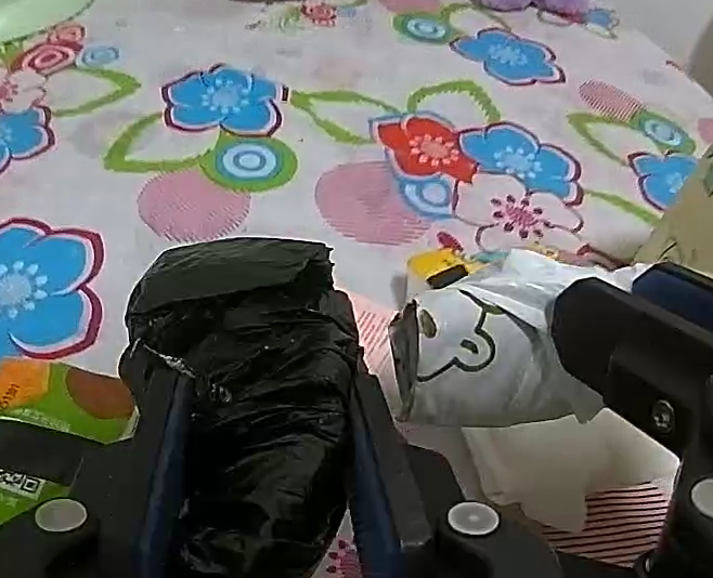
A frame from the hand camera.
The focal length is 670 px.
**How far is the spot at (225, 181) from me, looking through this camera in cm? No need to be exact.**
Depth: 32 centimetres.

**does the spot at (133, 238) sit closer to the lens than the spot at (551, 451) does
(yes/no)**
No

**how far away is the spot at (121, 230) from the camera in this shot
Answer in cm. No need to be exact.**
Estimated at 29 centimetres.

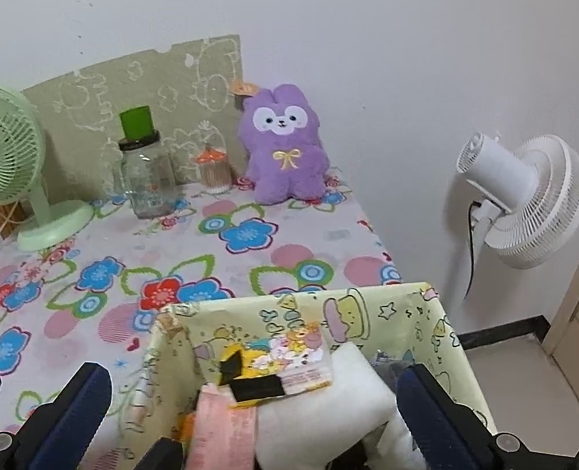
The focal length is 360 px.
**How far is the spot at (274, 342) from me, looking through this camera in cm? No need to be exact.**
Depth: 22 centimetres.

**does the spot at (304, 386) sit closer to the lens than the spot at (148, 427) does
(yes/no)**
No

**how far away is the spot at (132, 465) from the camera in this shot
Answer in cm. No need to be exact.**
Estimated at 14 centimetres.

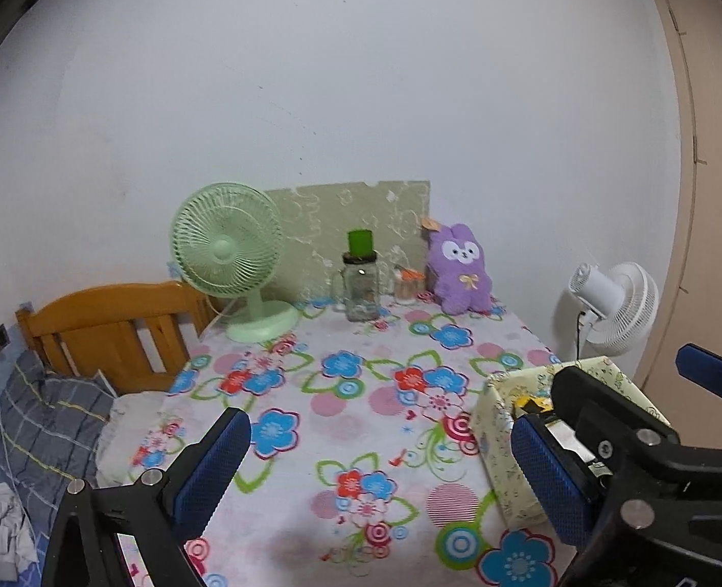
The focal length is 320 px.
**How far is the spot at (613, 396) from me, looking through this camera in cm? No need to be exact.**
Depth: 6 centimetres.

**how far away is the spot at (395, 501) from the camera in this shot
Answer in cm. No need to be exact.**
Estimated at 28 centimetres.

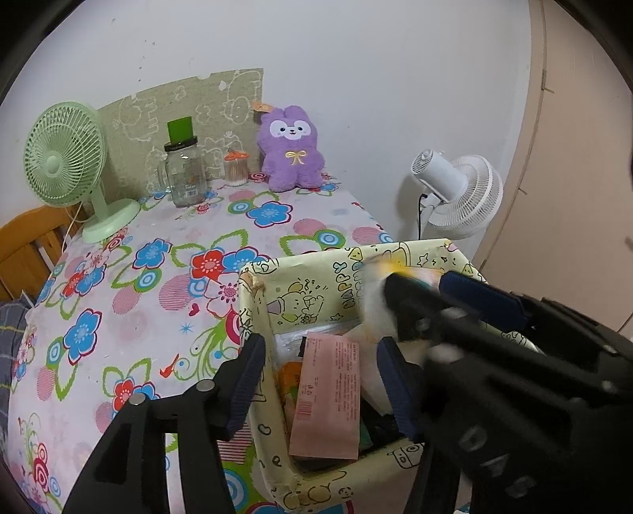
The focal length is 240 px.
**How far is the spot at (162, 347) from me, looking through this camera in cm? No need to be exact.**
Depth: 22 centimetres.

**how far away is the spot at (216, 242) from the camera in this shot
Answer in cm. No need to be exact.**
Estimated at 35 centimetres.

